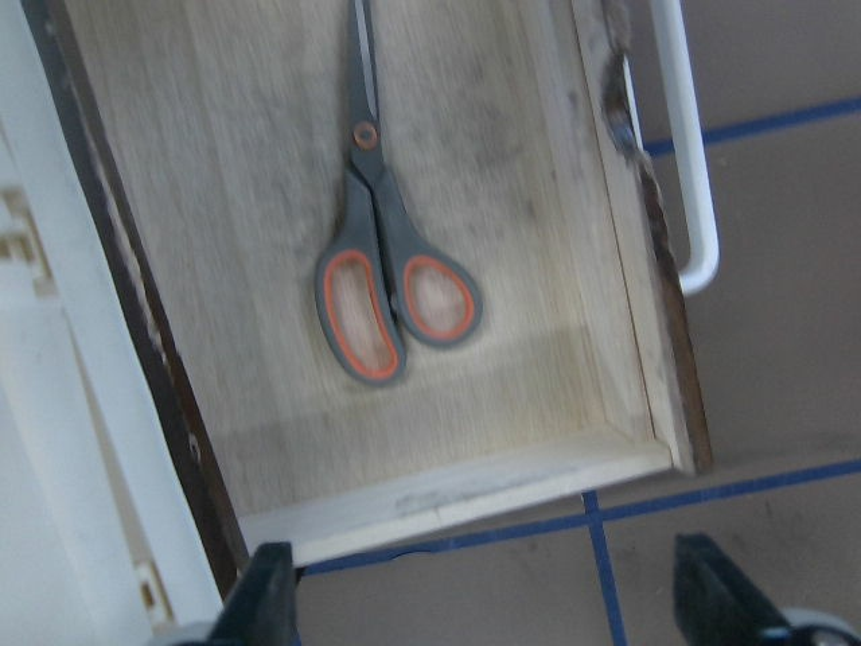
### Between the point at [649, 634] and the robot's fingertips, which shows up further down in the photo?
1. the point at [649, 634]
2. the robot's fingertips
1

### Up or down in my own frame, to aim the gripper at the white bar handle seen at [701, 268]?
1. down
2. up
2

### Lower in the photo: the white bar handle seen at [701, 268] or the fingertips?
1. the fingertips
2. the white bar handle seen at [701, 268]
1

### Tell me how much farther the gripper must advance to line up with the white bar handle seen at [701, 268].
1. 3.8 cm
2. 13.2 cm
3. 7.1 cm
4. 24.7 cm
2

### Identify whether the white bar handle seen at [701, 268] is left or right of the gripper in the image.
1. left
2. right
2

